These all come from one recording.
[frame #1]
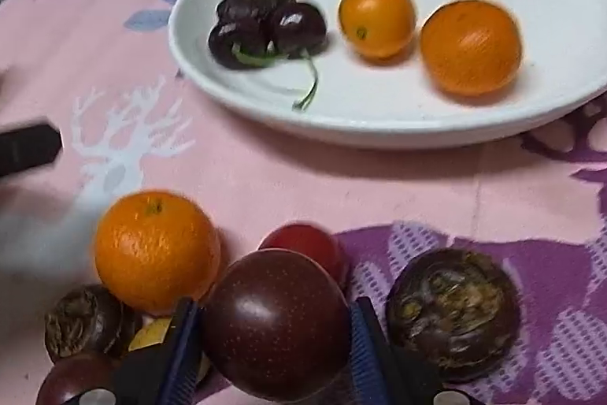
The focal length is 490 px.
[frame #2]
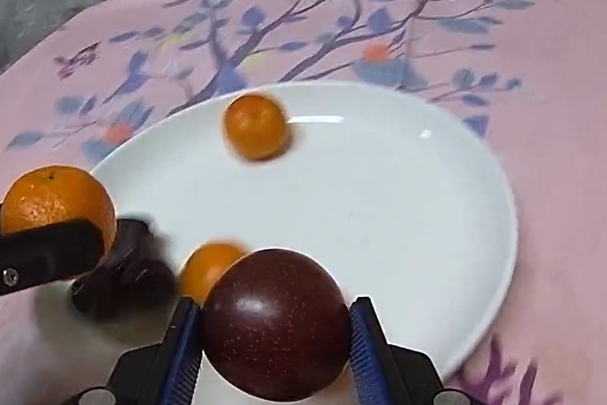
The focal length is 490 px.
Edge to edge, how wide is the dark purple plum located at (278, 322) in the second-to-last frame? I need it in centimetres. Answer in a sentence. The dark purple plum located at (278, 322) in the second-to-last frame has a width of 3.9 cm.
